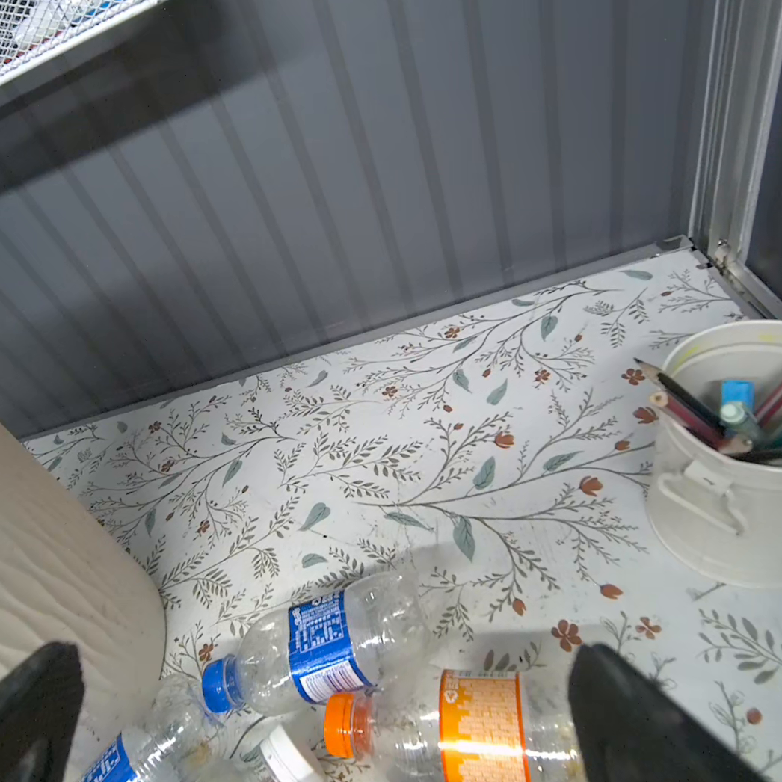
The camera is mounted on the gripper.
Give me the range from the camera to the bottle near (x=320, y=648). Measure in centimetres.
30.8 centimetres
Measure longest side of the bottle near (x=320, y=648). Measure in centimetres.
15.3 centimetres
